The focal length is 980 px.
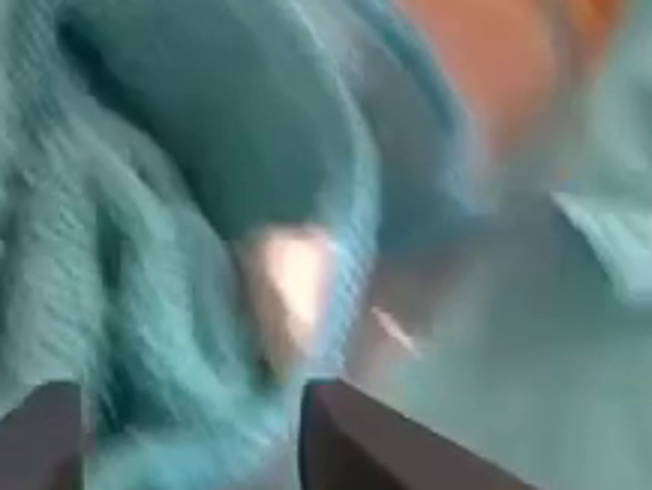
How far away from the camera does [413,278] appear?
8.58 inches

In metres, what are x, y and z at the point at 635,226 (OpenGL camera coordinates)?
(0.057, 0.003, -0.205)

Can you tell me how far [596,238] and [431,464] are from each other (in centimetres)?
12.6

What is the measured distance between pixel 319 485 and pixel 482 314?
12.1 cm

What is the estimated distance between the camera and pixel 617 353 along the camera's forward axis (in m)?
0.214

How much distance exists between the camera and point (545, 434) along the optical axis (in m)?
0.214

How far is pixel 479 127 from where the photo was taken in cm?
23.6

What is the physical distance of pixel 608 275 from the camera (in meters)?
0.214

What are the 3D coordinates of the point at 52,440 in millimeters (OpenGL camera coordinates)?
(-24, -18, -85)

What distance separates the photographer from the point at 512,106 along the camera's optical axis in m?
0.237

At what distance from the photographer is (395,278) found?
21.8 cm

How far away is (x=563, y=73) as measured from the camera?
0.779 feet

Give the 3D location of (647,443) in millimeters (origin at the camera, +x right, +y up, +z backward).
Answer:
(62, -40, -214)

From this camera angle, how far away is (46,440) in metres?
0.085
